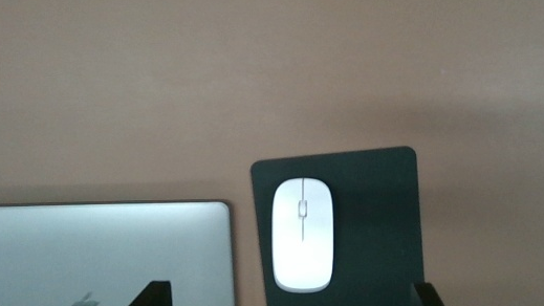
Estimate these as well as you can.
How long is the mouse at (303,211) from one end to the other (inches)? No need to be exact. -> Approx. 5 in
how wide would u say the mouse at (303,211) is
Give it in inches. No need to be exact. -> Approx. 2 in
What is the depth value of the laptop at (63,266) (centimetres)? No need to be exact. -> Approx. 40 cm
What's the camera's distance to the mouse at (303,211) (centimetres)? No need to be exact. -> Approx. 40 cm
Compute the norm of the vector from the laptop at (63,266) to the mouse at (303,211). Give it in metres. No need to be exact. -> Approx. 0.25 m
